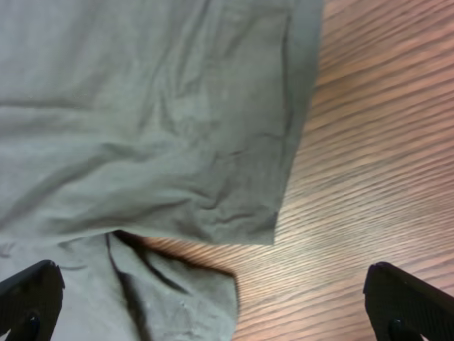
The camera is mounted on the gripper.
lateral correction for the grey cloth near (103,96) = left
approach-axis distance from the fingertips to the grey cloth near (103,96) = 18.0 cm
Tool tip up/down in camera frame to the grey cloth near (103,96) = up
